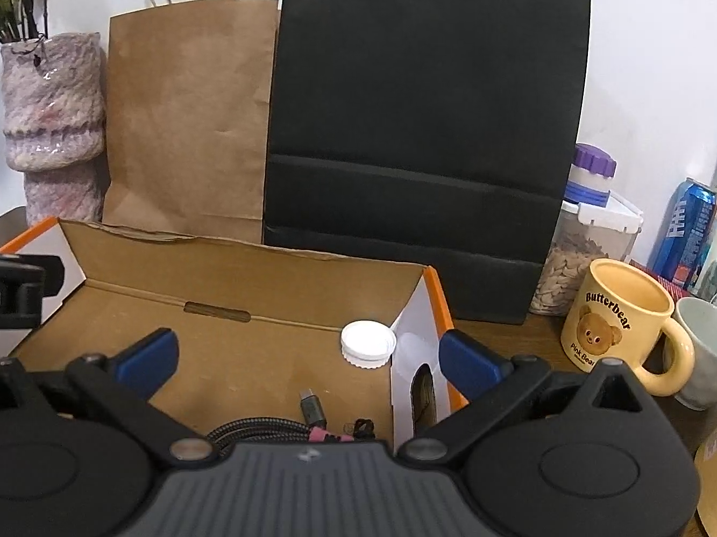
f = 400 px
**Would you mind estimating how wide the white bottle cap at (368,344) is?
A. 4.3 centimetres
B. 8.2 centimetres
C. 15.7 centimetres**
A.

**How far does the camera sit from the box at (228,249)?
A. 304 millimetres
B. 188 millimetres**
A.

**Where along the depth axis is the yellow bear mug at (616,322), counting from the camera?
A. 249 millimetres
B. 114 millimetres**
A.

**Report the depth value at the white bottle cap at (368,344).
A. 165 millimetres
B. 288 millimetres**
B.

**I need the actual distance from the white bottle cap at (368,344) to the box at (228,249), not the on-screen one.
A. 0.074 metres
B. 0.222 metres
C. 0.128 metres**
C.

